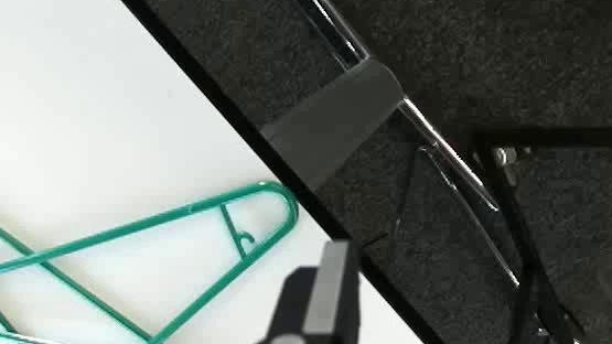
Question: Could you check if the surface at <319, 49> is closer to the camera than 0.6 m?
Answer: no

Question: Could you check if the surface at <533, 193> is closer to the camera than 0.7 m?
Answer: no

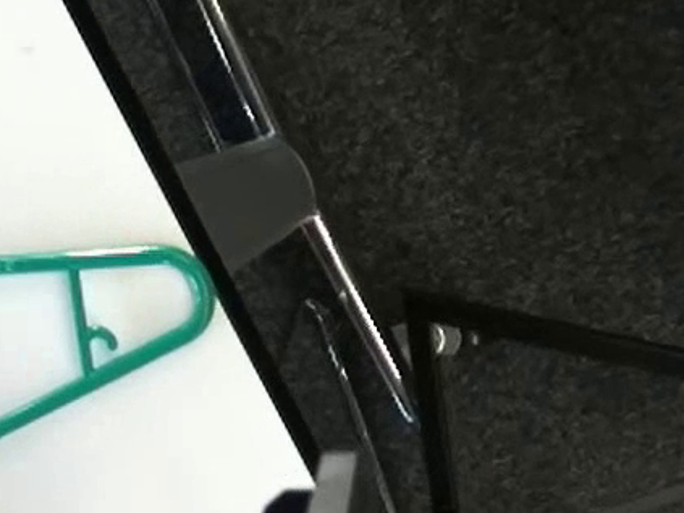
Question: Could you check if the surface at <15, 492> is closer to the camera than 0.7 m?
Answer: yes

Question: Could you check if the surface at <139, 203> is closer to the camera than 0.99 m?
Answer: yes

